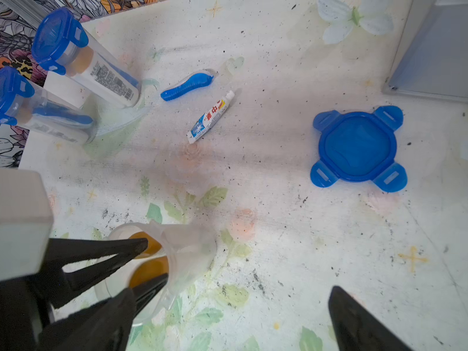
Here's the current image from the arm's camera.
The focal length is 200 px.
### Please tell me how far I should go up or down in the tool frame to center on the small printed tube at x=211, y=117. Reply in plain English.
The gripper's vertical error to the small printed tube at x=211, y=117, expressed in its own frame, is 3.2 cm up.

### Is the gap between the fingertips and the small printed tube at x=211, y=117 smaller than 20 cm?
No

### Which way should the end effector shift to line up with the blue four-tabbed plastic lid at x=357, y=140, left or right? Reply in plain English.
For alignment with the blue four-tabbed plastic lid at x=357, y=140, the direction of travel is right.

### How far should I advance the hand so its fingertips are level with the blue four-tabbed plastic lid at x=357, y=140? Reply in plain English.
The gripper's remaining advance to be level with the blue four-tabbed plastic lid at x=357, y=140 is 18.8 cm.

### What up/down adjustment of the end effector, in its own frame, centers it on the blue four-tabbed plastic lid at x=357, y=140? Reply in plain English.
In the end effector's frame, the vertical correction needed to align with the blue four-tabbed plastic lid at x=357, y=140 is 2.1 cm up.

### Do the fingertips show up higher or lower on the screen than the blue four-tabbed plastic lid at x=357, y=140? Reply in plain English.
The fingertips are lower in the image.

